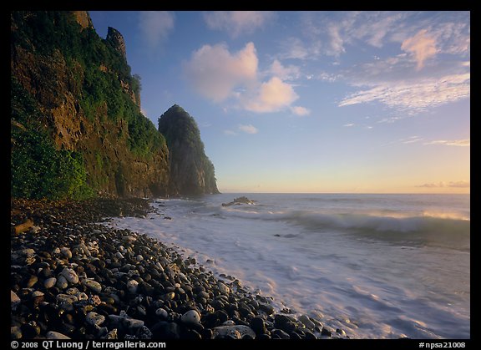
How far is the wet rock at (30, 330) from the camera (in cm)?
219.3
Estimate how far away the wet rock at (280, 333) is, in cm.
291.7
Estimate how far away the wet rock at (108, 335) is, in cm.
241.2
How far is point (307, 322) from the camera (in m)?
3.475
